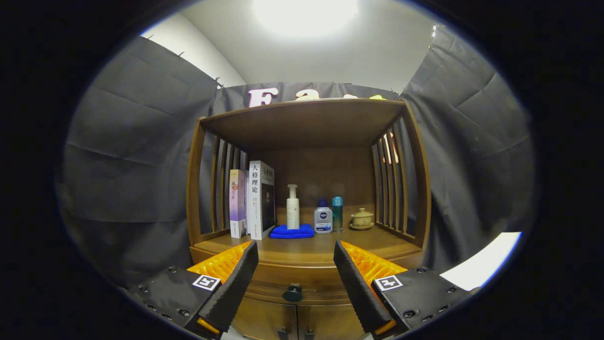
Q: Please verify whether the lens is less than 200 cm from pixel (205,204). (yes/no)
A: Yes.
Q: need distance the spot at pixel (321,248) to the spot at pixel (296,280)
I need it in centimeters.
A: Straight line: 11.9 cm.
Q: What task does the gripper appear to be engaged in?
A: Handling or arranging items on a shelf
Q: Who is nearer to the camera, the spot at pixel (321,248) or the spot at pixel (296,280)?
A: the spot at pixel (296,280)
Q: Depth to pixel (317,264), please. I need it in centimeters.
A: Pixel (317,264) sits about 26.8 cm away.
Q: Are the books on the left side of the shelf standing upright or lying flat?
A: Standing upright
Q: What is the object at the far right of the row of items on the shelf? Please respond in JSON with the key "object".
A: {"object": "lidded cup"}
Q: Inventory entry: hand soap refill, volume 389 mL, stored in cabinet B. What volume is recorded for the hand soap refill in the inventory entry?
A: 389 mL
